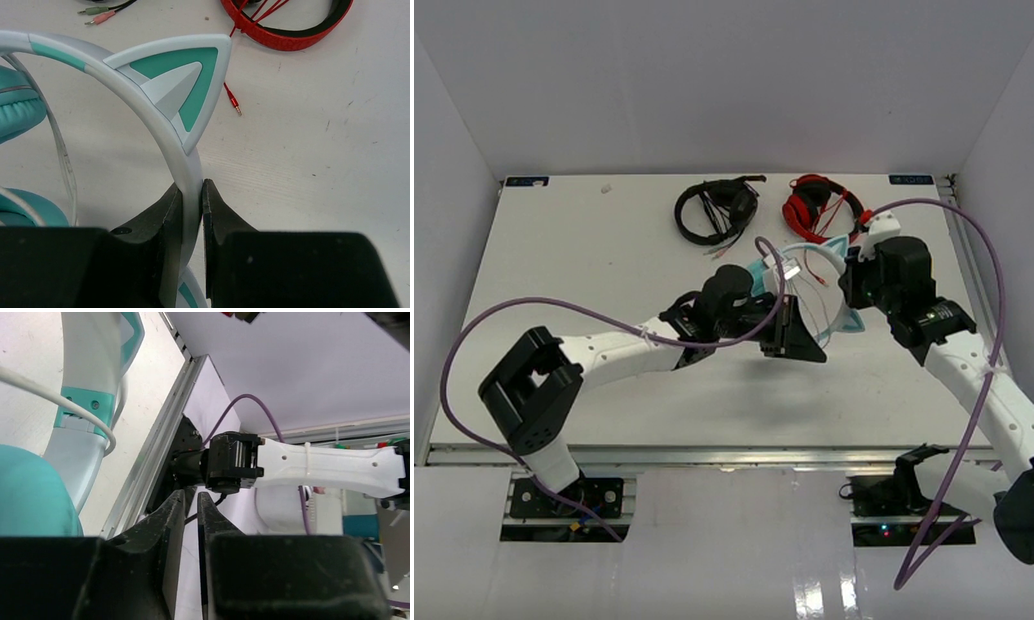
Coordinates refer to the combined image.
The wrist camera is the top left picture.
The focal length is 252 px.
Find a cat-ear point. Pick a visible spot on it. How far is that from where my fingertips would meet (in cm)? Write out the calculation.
Where the fingertips would meet: pixel (194, 185), depth ≈ 14.9 cm
Cat-ear point: pixel (185, 77), depth ≈ 10.5 cm
Ahead = object depth - fingertip depth = 10.5 - 14.9 = -4.4 cm
Right of the fingertips ≈ -0.2 cm
Down from the fingertips ≈ -5.0 cm
Total distance = √(ahead² + right² + down²) = √((-4.4)² + (-0.2)² + (-5.0)²) = 6.7 cm
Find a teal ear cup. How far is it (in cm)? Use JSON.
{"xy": [19, 105], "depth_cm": 12.8}
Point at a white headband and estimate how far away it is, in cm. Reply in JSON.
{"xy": [167, 138], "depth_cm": 11.2}
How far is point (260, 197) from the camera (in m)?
0.324
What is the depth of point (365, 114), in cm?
33.2
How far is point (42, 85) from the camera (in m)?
0.364
